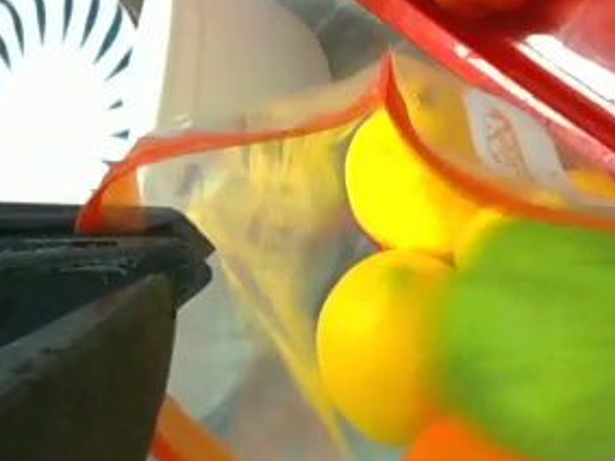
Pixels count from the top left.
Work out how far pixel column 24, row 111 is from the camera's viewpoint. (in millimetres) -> 547 millimetres
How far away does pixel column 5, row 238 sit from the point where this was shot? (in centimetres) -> 16.4 centimetres
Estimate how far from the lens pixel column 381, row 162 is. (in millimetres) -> 325 millimetres
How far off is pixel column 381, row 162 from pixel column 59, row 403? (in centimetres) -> 22.6 centimetres
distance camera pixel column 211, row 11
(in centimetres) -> 37.4 centimetres
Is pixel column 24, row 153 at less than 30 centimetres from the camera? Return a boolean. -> False
